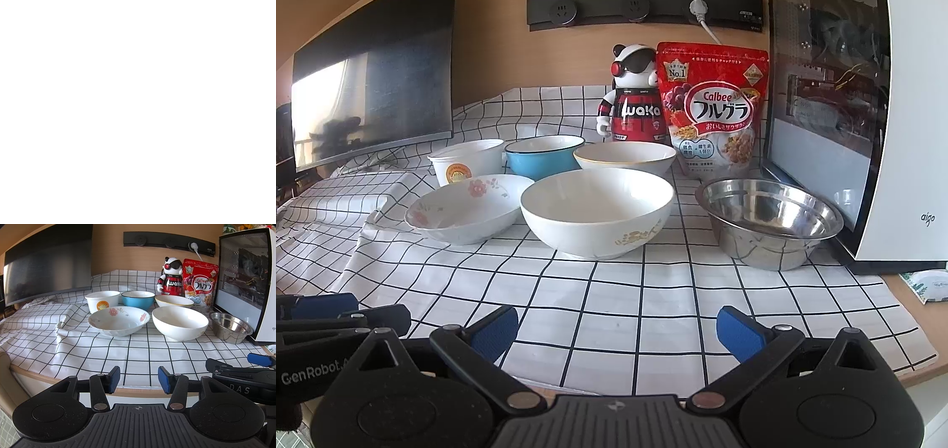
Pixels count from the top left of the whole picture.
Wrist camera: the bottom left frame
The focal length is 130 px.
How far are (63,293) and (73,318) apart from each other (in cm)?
29.9

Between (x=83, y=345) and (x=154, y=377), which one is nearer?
(x=154, y=377)

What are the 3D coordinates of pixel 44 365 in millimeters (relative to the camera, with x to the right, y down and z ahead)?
(-227, 68, 245)

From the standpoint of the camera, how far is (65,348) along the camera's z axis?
0.293 meters

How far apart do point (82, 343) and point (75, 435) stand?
31.5cm

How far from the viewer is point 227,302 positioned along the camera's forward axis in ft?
1.584

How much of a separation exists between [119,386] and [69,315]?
36.3cm

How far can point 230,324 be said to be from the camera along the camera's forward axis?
0.387m

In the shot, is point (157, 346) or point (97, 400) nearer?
point (97, 400)

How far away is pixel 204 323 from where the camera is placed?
1.093 ft

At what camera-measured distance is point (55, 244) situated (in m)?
0.426

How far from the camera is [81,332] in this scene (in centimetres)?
36.0

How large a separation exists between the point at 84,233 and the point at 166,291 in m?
0.496

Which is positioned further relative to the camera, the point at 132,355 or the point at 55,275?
the point at 55,275

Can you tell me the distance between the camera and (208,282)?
53.1cm

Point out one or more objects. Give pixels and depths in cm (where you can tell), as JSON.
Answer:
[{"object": "floral shallow bowl", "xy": [119, 322], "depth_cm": 43.2}, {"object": "blue bowl", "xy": [138, 298], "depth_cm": 45.8}, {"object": "steel bowl", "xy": [230, 327]}, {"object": "dark monitor", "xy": [46, 263], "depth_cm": 46.8}, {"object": "cloth", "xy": [51, 327], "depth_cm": 40.8}, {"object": "red cereal bag", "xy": [200, 284], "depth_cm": 52.2}]

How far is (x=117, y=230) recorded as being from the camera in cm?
49.8

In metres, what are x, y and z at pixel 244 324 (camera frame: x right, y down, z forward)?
(0.386, -0.048, 0.346)
